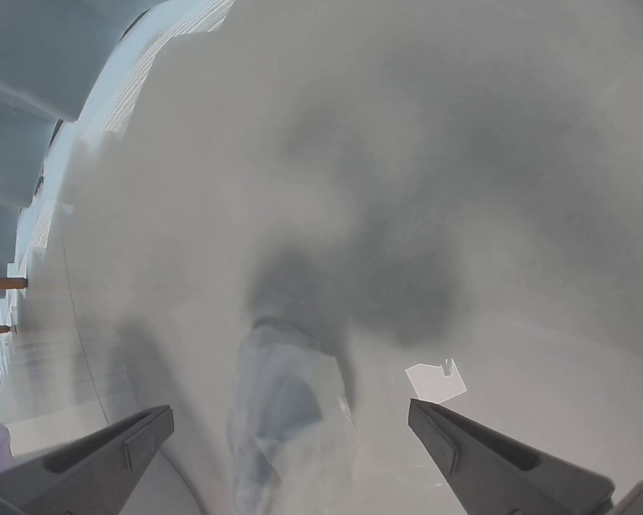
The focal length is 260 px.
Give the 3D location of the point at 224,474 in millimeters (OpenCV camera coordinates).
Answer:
(-78, 182, 162)

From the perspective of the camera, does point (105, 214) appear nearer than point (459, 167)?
No

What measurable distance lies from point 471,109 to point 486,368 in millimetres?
152

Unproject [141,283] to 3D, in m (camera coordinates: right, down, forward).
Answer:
(-0.171, 0.022, 0.210)

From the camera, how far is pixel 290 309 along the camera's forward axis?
161mm

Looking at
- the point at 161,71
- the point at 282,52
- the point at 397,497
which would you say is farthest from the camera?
the point at 161,71

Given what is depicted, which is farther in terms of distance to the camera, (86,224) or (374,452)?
(86,224)

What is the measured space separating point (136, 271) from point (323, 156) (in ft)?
0.665

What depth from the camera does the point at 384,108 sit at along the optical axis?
0.515ft

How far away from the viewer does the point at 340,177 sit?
161 mm

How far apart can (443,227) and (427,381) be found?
0.086 meters

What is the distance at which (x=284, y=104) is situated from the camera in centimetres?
18.0

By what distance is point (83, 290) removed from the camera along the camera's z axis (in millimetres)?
251

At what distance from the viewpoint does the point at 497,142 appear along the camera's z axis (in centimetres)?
13.4

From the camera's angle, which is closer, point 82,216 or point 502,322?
point 502,322

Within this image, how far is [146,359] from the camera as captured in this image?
200 millimetres

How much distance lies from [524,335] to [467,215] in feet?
0.241

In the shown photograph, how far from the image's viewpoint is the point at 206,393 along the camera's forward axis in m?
0.175

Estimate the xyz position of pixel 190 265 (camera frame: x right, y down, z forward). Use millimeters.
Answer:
(-104, 5, 191)

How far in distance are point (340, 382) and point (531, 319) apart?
0.115m

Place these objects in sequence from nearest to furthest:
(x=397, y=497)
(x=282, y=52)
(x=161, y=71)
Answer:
(x=397, y=497) < (x=282, y=52) < (x=161, y=71)

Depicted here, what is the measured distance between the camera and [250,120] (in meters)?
0.188

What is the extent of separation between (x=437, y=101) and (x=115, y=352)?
367mm
